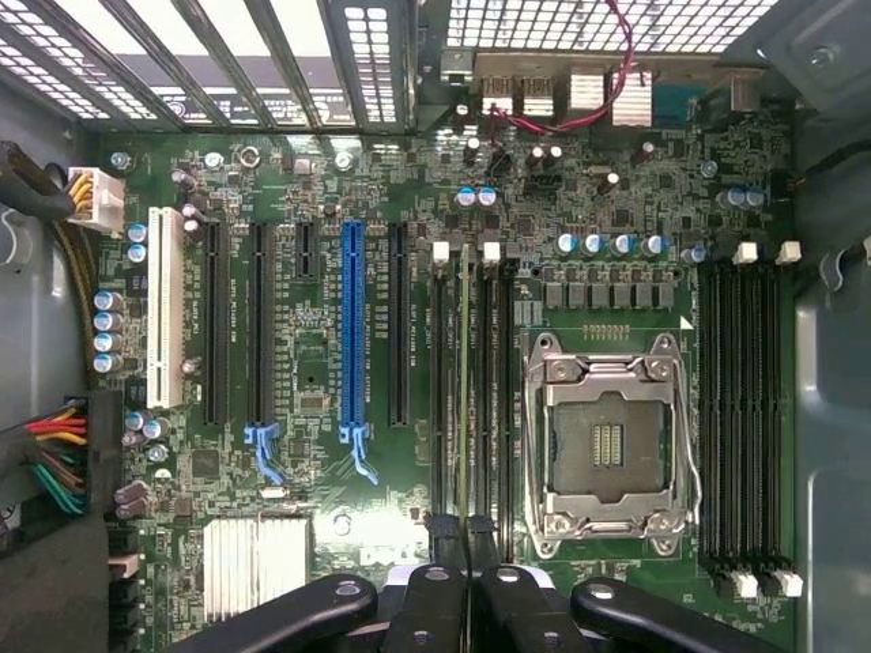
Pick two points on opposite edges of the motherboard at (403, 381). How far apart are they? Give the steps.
Real size ≈ 31.9 cm
Edges: (105, 385), (791, 378)
Apparent size = √((791 - 105)² + (385 - 378)²) = 686 px
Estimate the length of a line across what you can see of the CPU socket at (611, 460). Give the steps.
Real size ≈ 8.3 cm
Edges: (609, 354), (613, 536)
Apparent size = √((613 - 609)² + (536 - 354)²) = 182 px
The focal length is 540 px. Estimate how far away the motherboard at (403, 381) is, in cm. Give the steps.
Distance = focal length · real size / apparent size = 540 · 31.9 / 686 = 25.1 cm
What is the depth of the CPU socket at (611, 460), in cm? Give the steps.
Distance = focal length · real size / apparent size = 540 · 8.3 / 182 = 24.6 cm
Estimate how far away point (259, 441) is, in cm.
22.7
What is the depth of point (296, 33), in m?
0.167
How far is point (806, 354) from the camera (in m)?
0.251
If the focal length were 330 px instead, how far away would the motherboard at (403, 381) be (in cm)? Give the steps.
Distance = focal length · real size / apparent size = 330 · 31.9 / 686 = 15.3 cm
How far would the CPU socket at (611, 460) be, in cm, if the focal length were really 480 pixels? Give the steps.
Distance = focal length · real size / apparent size = 480 · 8.3 / 182 = 21.9 cm
